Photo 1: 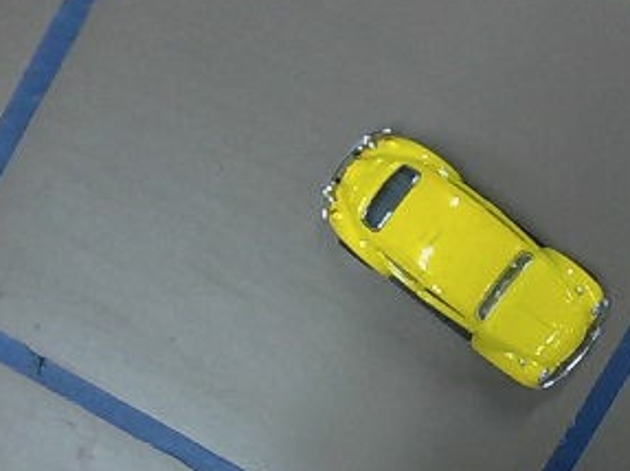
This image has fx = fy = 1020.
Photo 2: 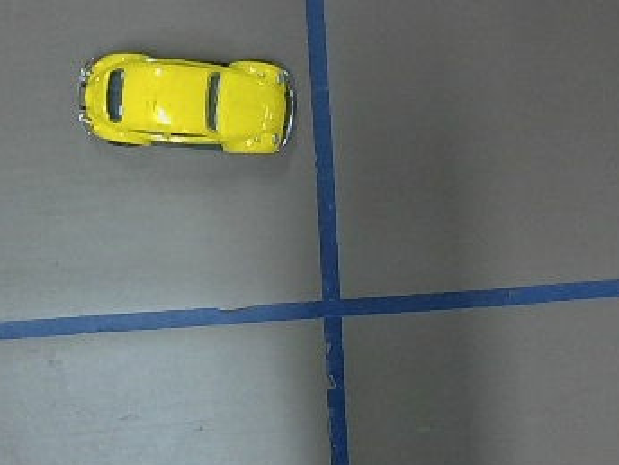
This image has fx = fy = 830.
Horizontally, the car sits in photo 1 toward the right.
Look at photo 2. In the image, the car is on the left.
